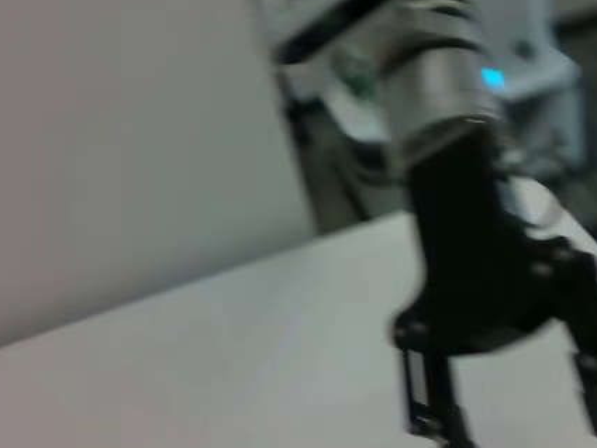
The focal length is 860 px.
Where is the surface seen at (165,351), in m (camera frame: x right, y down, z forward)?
(-0.105, 0.101, 0.680)

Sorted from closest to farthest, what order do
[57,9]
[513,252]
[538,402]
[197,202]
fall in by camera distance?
1. [513,252]
2. [538,402]
3. [57,9]
4. [197,202]

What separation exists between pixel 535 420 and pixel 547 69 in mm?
1673

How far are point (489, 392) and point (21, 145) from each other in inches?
16.24

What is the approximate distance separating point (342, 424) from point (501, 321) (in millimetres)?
246

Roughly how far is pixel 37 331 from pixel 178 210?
17.3 centimetres

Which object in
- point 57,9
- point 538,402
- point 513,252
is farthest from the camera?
point 57,9

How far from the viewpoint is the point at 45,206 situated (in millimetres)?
726

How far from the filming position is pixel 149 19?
665mm

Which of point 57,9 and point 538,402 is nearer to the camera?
point 538,402

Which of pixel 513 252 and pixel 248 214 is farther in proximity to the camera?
pixel 248 214

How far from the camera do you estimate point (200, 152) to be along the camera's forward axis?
72.8 cm

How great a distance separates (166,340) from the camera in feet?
2.272

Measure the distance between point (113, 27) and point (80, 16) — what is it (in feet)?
0.082

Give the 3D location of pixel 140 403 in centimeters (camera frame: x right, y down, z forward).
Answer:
(-11.7, 13.3, 63.6)

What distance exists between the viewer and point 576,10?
287.2 centimetres

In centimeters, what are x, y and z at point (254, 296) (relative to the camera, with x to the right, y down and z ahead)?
(-3.7, 6.0, 70.8)

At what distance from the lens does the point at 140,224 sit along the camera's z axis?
29.63 inches

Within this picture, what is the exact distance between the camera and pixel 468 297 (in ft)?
1.132

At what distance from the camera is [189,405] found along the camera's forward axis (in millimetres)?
619

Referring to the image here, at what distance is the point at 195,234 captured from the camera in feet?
2.519

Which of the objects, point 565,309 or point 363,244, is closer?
point 565,309

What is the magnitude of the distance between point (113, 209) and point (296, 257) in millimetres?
163
